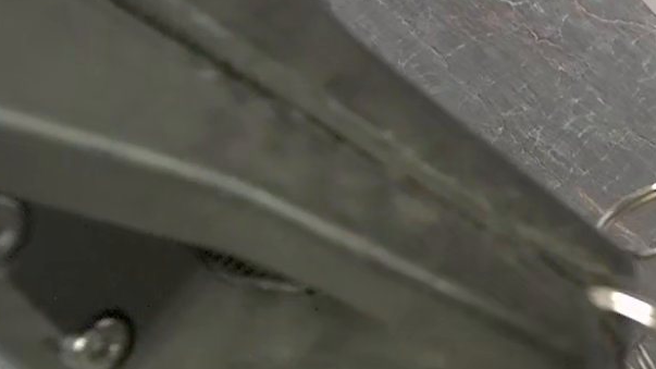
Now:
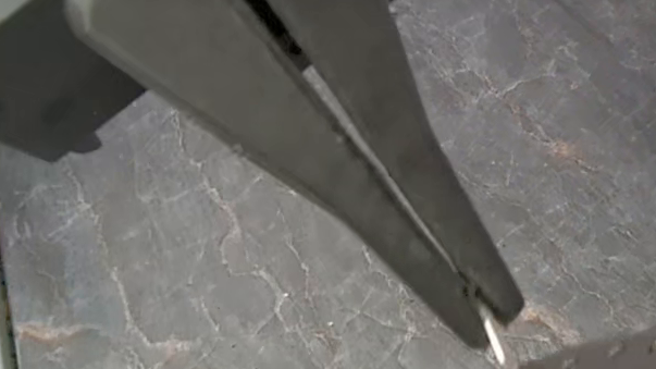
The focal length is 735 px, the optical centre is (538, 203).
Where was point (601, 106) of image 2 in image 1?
hidden
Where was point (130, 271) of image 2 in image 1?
out of view
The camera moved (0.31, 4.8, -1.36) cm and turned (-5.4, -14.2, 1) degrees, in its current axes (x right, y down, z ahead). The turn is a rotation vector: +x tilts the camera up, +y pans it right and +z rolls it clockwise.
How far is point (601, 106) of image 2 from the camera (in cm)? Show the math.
Same point in image 1: hidden, so can't triangulate
Depth ≈ 50.7 cm
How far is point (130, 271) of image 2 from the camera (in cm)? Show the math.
Same point in image 1: out of view, so can't triangulate
Depth ≈ 44.5 cm
